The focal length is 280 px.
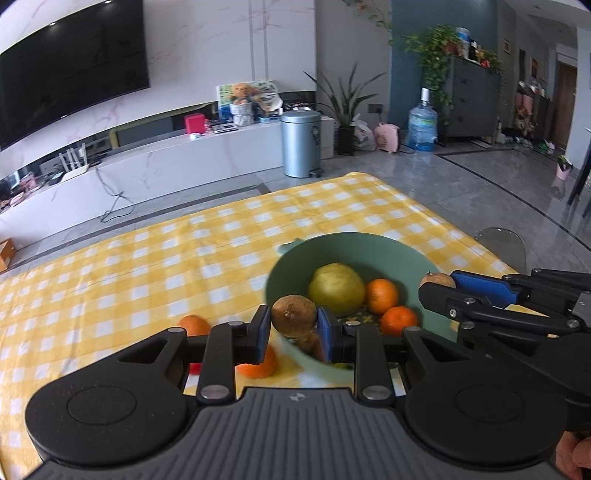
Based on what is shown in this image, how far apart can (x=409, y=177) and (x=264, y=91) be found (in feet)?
3.852

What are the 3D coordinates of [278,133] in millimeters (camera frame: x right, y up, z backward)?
(-123, 752, -1725)

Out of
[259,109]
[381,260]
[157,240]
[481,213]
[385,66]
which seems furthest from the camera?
[385,66]

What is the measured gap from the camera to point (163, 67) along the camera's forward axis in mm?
1348

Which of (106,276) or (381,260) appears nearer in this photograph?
(381,260)

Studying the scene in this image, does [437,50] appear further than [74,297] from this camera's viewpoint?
Yes

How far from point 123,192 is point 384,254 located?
5.446 feet

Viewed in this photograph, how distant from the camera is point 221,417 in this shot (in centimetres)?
5.1

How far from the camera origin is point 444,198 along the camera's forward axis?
4.908 feet

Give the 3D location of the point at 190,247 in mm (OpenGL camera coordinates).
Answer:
(-192, -2, -471)

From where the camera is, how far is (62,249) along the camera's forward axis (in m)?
1.184

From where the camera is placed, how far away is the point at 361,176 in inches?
27.32

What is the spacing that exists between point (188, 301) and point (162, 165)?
1.431m

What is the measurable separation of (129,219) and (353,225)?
1402 millimetres

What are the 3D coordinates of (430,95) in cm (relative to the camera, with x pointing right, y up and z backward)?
(128.9, 146.0, -212.9)

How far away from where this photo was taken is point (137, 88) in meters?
1.281

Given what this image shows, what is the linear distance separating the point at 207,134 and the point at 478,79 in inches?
110.22

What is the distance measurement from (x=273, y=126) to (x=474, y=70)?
2302 millimetres

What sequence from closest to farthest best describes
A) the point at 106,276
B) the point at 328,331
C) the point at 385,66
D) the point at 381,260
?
1. the point at 328,331
2. the point at 381,260
3. the point at 106,276
4. the point at 385,66

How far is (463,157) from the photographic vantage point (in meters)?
2.200

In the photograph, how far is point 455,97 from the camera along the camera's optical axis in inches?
82.38

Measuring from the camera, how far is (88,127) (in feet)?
4.300

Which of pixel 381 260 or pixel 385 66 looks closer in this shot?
pixel 381 260
